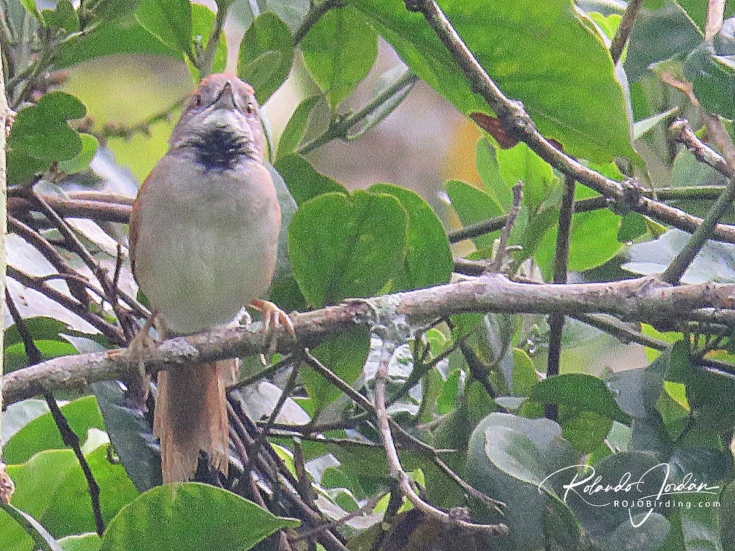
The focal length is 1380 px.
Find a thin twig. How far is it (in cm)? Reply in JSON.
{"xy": [599, 204], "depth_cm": 51.0}
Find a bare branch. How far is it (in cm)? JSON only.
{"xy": [397, 460], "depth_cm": 39.9}
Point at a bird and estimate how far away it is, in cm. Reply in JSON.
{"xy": [206, 259], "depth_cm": 54.7}
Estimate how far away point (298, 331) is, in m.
0.435
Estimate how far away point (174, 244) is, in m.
0.549
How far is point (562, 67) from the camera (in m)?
0.453
